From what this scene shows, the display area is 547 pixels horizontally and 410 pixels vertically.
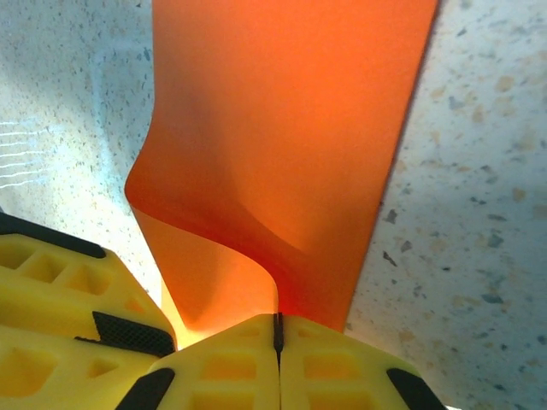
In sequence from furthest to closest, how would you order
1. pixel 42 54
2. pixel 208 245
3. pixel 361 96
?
pixel 42 54 → pixel 208 245 → pixel 361 96

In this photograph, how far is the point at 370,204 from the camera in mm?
75

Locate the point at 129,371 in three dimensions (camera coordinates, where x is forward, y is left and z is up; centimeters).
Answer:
(7.7, 3.4, -3.8)

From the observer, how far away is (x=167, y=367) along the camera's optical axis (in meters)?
0.063

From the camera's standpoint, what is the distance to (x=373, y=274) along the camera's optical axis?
80mm

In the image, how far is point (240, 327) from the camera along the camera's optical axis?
0.080 m

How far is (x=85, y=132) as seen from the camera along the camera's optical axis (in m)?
0.184

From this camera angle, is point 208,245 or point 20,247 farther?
point 208,245

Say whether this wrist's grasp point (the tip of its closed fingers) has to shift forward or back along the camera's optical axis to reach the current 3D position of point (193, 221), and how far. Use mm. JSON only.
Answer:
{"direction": "forward", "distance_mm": 31}

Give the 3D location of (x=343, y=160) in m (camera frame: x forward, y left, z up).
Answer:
(0.077, -0.016, 0.011)

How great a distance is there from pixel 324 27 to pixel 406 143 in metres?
0.030

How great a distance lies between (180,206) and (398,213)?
8.4cm

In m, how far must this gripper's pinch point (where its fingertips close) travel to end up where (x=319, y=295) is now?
0.015

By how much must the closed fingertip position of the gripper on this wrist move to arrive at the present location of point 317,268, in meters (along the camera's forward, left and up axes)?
(-0.002, -0.010, 0.018)

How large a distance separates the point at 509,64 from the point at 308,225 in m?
0.053

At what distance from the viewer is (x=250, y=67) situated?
0.088 meters

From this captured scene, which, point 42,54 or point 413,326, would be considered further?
point 42,54

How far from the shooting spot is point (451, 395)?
0.244 ft

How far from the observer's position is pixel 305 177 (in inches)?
3.36

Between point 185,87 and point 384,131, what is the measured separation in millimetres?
70

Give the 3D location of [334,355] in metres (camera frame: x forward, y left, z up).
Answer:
(0.070, -0.013, -0.031)

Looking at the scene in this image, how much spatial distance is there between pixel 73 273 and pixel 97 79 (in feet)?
0.341

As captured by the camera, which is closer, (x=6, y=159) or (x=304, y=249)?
(x=304, y=249)

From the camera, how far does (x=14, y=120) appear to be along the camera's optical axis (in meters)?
0.292

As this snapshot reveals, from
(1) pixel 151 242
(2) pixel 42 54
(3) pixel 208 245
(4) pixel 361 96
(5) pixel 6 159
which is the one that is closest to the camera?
(4) pixel 361 96

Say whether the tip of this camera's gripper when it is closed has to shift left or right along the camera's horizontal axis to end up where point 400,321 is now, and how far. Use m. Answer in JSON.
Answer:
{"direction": "right", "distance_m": 0.028}
